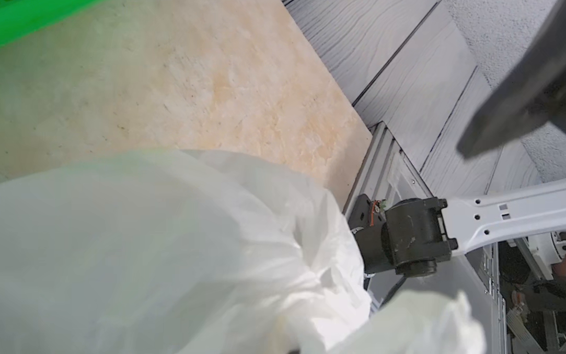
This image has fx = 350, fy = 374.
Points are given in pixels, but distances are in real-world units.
A straight line from point (x=450, y=82) to point (x=92, y=67) would be 62 cm long.
Point (x=71, y=106) appears at a camera distance of 31 cm.
The z-distance from the camera to point (x=481, y=305) is 77 cm.
The estimated depth of point (x=389, y=166) from the camera is 68 cm.
The estimated depth of point (x=92, y=67) from the camera is 34 cm.
In this image, the depth of point (x=328, y=42) is roughly 69 cm.
